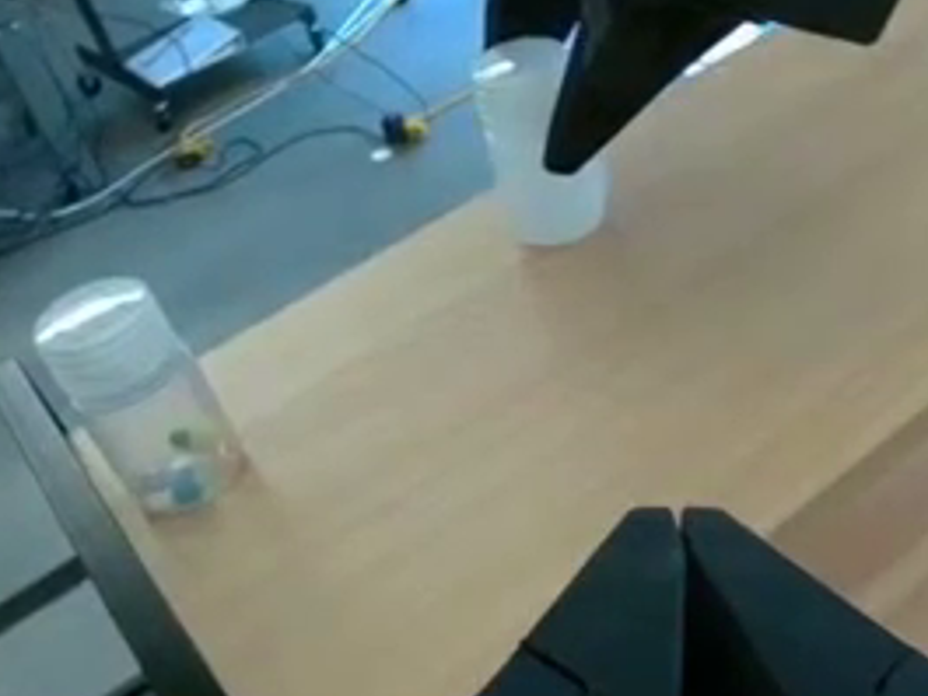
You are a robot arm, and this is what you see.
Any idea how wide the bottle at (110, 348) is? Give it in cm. 3.4 cm
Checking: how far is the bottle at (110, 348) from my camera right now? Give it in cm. Maybe 29.6 cm.
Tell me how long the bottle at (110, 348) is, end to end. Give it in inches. Probably 2.7 in.
